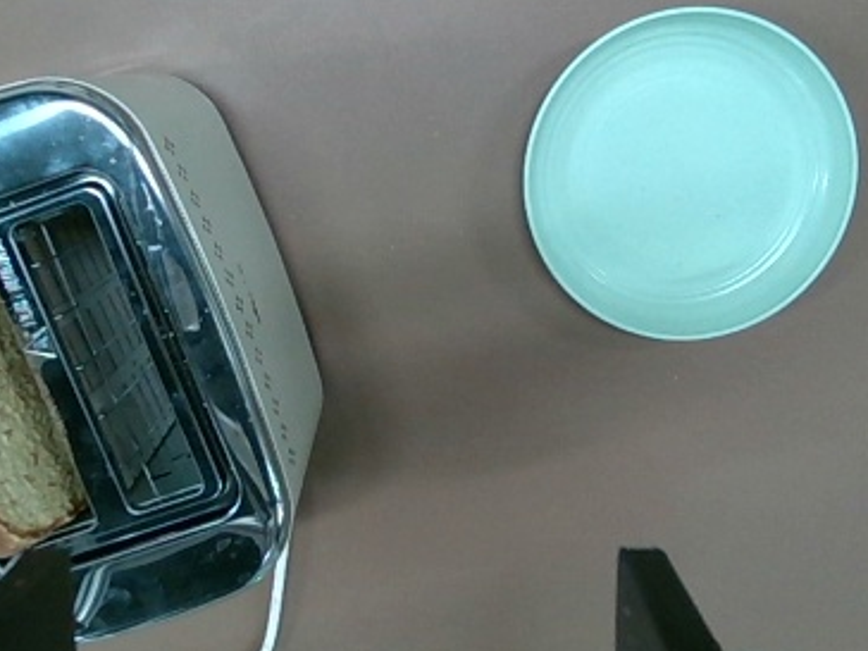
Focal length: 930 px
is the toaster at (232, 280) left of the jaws Yes.
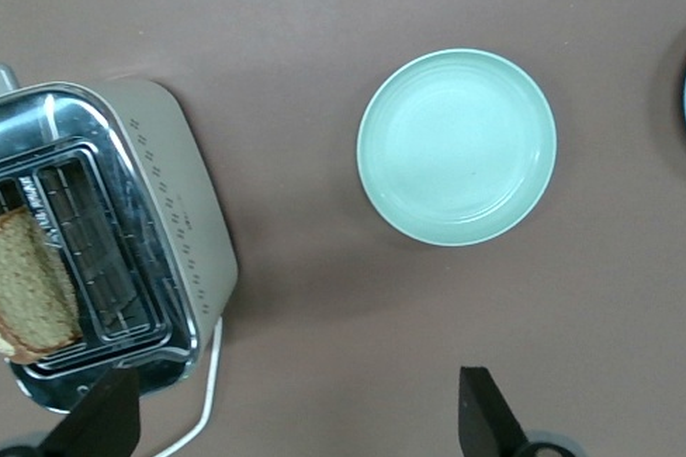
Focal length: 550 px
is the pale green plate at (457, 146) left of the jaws No.
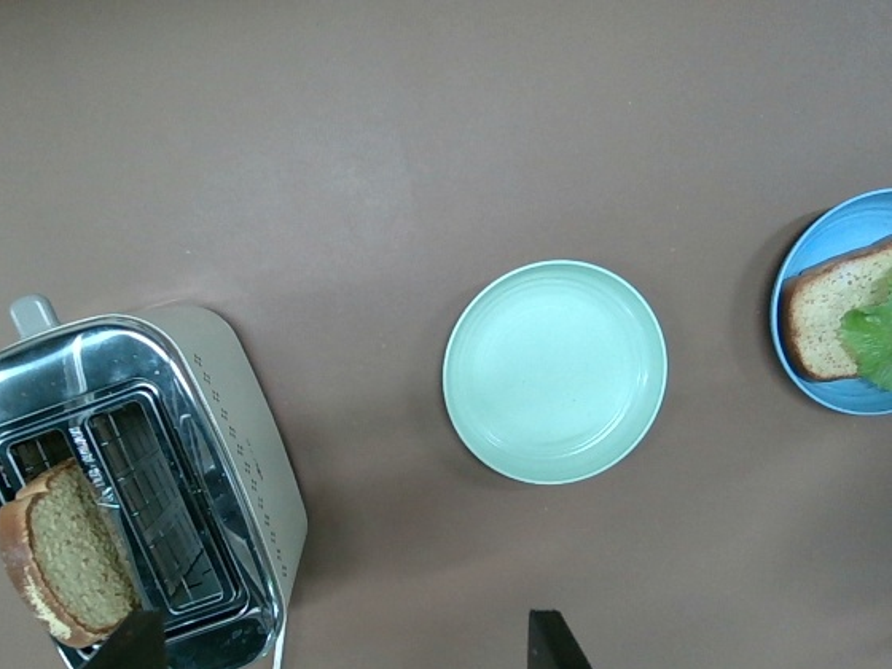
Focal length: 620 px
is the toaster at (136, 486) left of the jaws Yes.
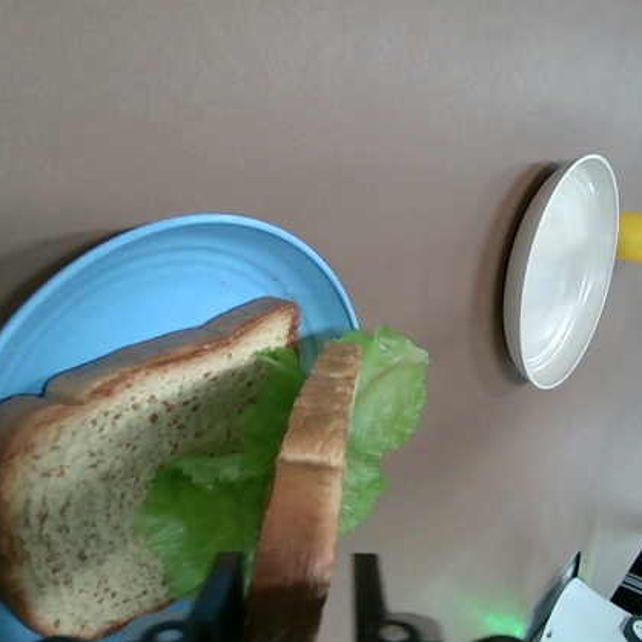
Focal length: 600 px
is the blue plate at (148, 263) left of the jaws Yes.
